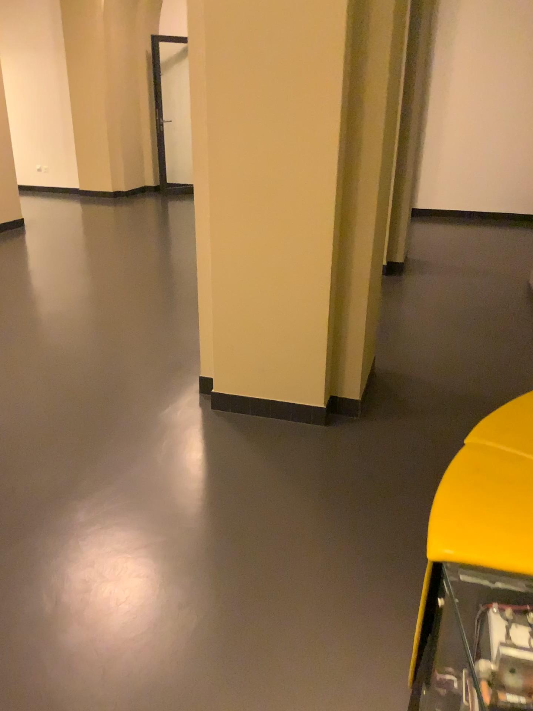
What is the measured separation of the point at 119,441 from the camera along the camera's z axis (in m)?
2.56

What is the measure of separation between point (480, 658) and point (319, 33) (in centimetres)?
200

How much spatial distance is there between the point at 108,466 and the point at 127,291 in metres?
2.27

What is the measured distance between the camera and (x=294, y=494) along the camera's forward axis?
2227mm

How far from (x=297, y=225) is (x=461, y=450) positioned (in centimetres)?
118

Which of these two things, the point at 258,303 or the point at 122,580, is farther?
the point at 258,303

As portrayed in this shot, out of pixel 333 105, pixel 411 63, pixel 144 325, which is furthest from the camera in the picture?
pixel 411 63

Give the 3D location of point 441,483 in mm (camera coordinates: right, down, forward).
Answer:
(436, 336, 1461)

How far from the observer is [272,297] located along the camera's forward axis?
100 inches

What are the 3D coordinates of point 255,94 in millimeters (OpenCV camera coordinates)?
(-38, -970, 2258)

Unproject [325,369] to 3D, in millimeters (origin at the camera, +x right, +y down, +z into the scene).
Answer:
(264, 96, 2615)

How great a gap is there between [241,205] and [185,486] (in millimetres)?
1150

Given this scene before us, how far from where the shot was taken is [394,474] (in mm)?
2346

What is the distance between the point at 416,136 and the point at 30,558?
13.7 feet

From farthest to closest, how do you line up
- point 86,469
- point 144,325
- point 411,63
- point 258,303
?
point 411,63, point 144,325, point 258,303, point 86,469

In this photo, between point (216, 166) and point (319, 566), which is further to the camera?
point (216, 166)

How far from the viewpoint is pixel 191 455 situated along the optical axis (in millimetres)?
2465

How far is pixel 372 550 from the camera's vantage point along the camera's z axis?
1.95 m

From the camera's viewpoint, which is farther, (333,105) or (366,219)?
(366,219)

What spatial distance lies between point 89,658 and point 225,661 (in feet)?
1.18

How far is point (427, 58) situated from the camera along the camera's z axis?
15.1ft

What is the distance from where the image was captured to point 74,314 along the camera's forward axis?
400 cm

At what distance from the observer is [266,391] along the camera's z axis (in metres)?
2.73
